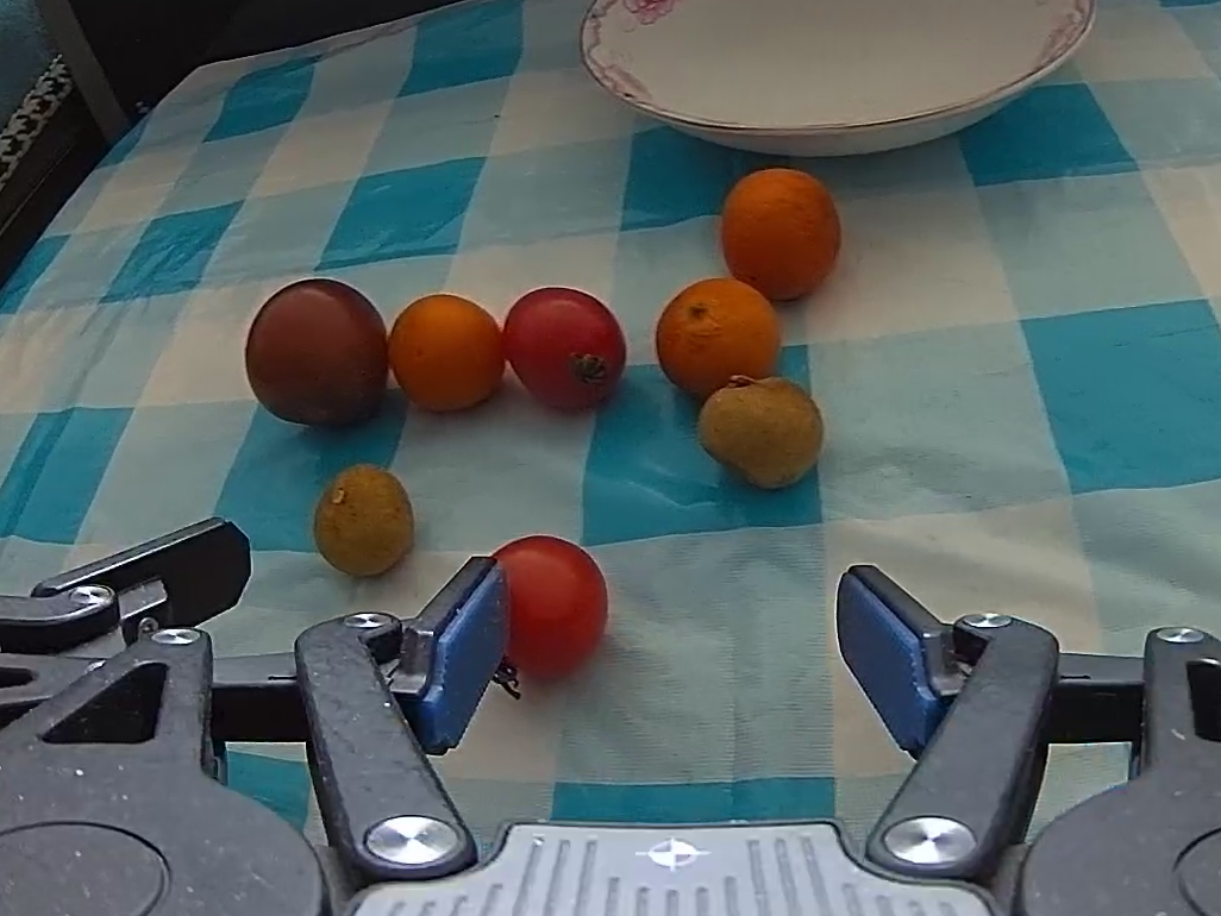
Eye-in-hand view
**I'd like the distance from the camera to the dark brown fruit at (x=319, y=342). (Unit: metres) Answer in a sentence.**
The camera sees the dark brown fruit at (x=319, y=342) at a depth of 0.222 metres.

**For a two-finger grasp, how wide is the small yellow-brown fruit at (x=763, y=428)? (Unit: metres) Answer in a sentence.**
To fit around the small yellow-brown fruit at (x=763, y=428), the fingers should spread 0.026 metres.

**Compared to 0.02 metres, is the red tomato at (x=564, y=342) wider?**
Yes

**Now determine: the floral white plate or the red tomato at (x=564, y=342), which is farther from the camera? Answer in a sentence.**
In terms of distance to the camera, between the floral white plate and the red tomato at (x=564, y=342) the larger belongs to the floral white plate.

